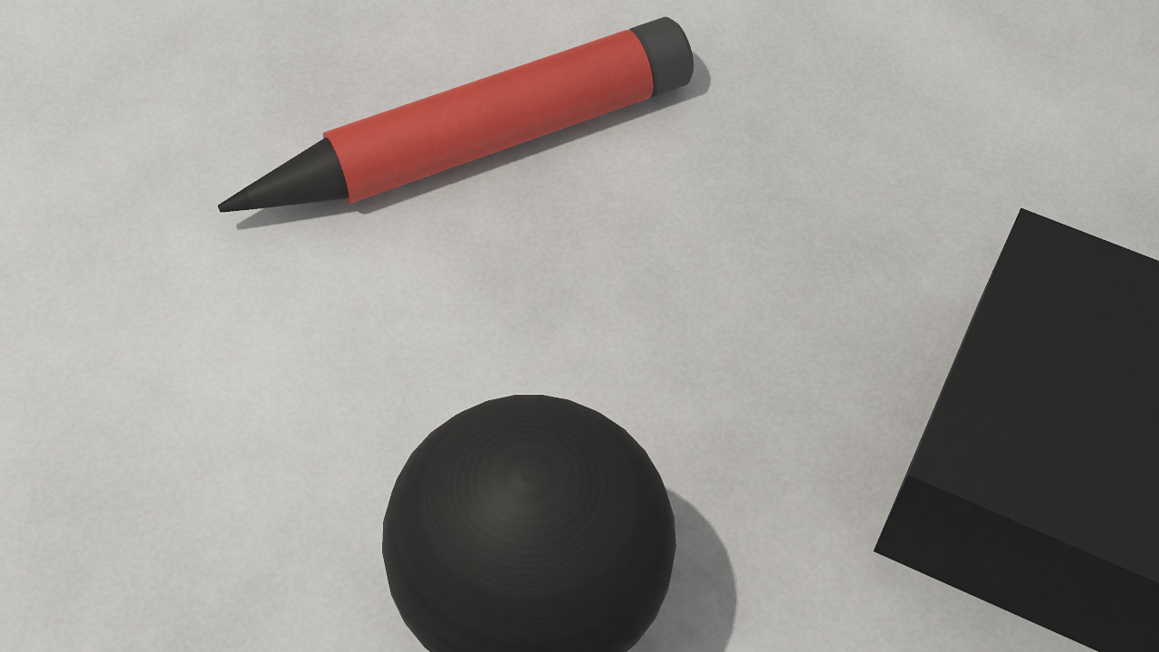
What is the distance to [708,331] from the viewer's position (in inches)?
9.86

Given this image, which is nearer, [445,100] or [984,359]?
[984,359]

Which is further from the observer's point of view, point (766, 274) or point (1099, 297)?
point (766, 274)

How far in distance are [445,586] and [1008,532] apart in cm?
7.7

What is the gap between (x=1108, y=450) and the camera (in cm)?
21.1

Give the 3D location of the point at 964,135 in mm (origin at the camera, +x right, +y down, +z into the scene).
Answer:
(69, -34, 274)

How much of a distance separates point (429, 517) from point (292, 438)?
2.05 inches

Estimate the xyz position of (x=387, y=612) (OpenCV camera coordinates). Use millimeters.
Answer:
(-28, 42, 223)

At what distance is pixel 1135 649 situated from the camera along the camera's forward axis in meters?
0.217

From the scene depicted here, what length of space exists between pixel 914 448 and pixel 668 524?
56mm

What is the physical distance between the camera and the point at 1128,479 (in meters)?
0.209

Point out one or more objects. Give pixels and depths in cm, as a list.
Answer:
- ball (529, 532): 18.9 cm

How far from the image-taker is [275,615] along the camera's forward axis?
223 millimetres

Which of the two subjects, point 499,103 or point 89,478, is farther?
point 499,103

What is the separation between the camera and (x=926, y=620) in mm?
225

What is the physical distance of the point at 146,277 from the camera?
0.253 meters

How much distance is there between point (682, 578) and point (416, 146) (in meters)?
0.085

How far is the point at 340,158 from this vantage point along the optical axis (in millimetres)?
252
